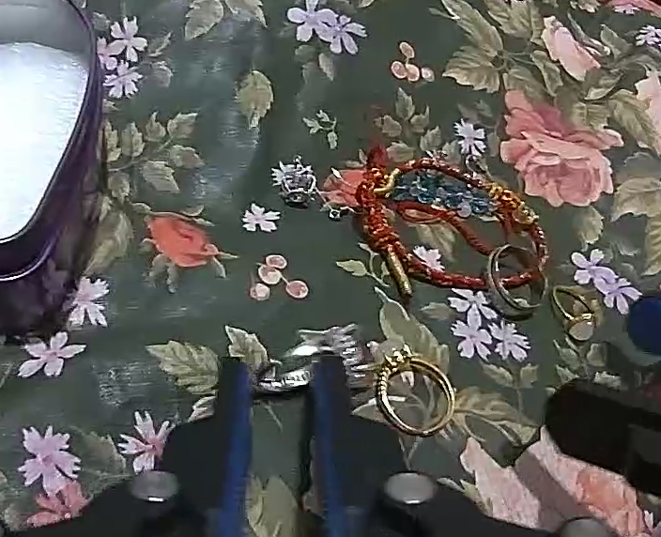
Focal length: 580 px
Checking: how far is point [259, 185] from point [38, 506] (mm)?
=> roughly 109 mm
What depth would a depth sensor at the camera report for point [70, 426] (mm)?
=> roughly 106 mm
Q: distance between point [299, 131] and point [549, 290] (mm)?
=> roughly 94 mm
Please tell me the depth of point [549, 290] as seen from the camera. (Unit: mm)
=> roughly 175 mm
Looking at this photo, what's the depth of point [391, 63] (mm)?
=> roughly 196 mm
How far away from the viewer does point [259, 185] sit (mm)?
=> roughly 169 mm
